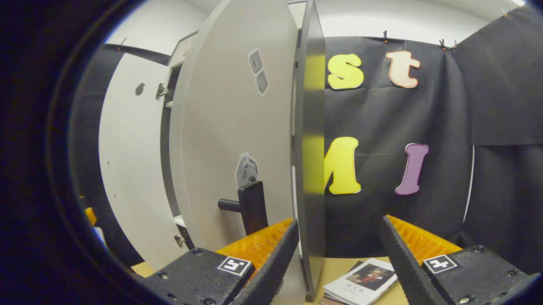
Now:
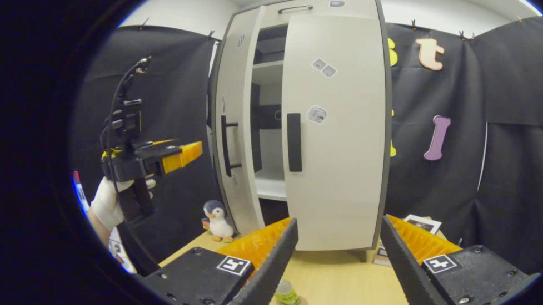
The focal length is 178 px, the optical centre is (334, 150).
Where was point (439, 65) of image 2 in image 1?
[413, 81]
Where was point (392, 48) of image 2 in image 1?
[357, 66]
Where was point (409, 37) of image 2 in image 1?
[379, 51]
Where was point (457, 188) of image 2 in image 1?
[438, 223]
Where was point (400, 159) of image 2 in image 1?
[366, 196]
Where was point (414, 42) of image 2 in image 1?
[385, 57]
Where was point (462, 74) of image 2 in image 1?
[442, 90]
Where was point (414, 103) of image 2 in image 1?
[383, 129]
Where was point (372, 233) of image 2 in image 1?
[304, 288]
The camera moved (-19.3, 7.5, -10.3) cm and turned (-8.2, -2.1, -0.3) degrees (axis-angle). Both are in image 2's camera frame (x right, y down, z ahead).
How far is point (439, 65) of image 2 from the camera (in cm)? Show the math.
In image 1: (413, 81)
Lens distortion: too large to triangulate
Depth by eye ~ 85.6 cm
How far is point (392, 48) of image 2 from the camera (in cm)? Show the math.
In image 1: (357, 66)
Lens distortion: too large to triangulate
Depth by eye ~ 89.6 cm
